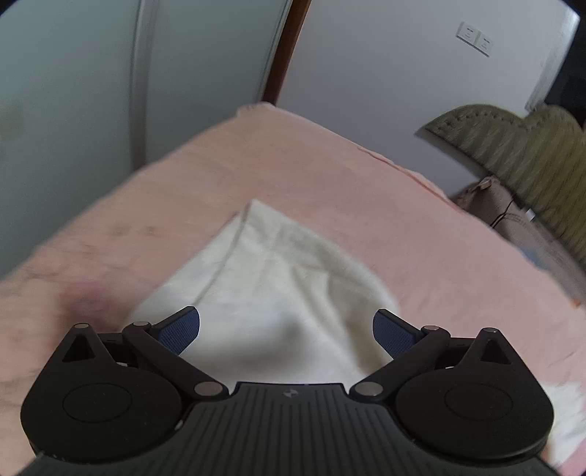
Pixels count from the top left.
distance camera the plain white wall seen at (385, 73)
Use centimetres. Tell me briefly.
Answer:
Looks like 99.7 centimetres.
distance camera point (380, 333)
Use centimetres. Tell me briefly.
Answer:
Looks like 13.0 centimetres.
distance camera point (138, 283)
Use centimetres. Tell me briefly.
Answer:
Looks like 19.4 centimetres.
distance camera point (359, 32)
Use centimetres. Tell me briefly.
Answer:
Looks like 91.7 centimetres.
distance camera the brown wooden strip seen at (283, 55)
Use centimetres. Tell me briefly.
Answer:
Looks like 109.8 centimetres.
